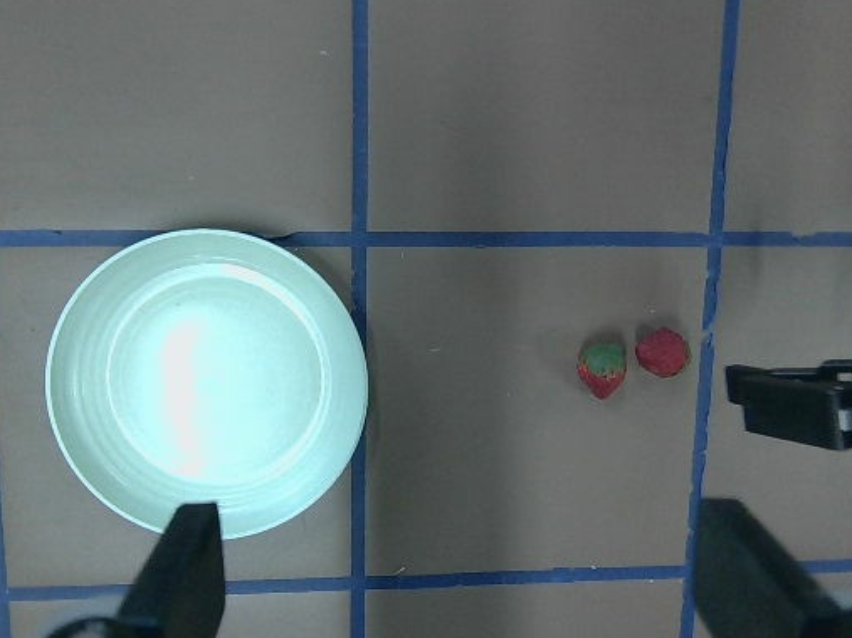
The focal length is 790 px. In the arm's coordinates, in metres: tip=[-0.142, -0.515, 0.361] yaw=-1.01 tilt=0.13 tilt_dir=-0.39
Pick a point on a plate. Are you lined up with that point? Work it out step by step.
Plate: pixel (209, 366)
Going straight down, the gripper lands at: (374, 314)
Offset right in the picture ≈ -0.107 m
Offset up in the picture ≈ -0.030 m
Picture right, in the arm's axes = (cos(yaw), sin(yaw)) = (cos(-1.01), sin(-1.01)) = (0.532, -0.847)
Picture up, in the arm's axes = (-sin(yaw), cos(yaw)) = (0.847, 0.532)
Move = offset right × picture right + offset up × picture up = -0.107 × (0.532, -0.847) + (-0.030) × (0.847, 0.532) = (-0.082, 0.075) m
Target = tip + move = (-0.142, -0.515) + (-0.082, 0.075) = (-0.224, -0.440) m
Distance to move = √((-0.082)² + 0.075²) = 0.111 m
Lined up (within 0.02 m)? 0.111 ≥ 0.02, so no
